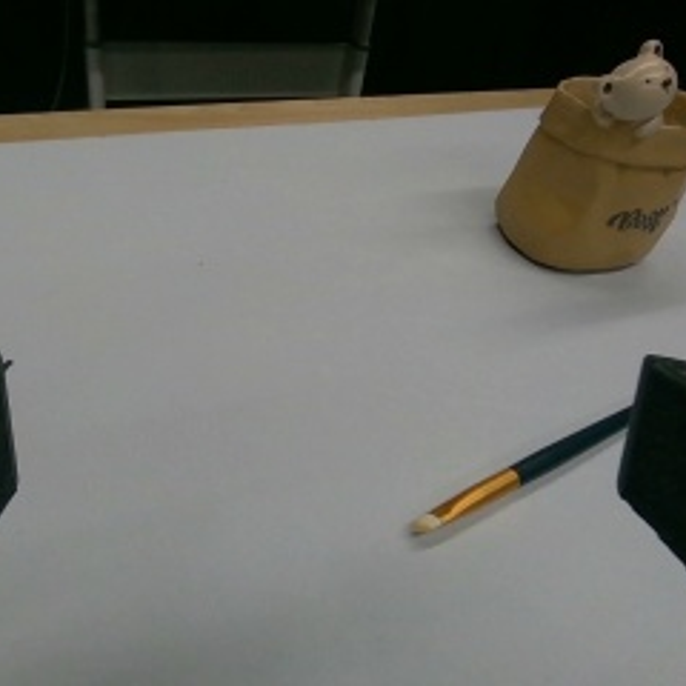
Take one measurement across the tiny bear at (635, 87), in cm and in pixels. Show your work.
True span ≈ 2.8 cm
Opposite edges: (619, 67), (660, 118)
Span in pixels = √((660 - 619)² + (118 - 67)²) = 65 px
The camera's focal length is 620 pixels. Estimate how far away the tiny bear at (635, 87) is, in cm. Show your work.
Depth = focal length × true span / span in pixels = 620 × 2.8 / 65 = 26.7 cm
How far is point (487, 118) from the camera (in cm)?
49.4
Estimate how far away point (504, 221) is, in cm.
33.2
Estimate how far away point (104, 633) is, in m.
0.161
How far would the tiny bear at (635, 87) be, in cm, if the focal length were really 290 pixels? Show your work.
Depth = focal length × true span / span in pixels = 290 × 2.8 / 65 = 12.5 cm
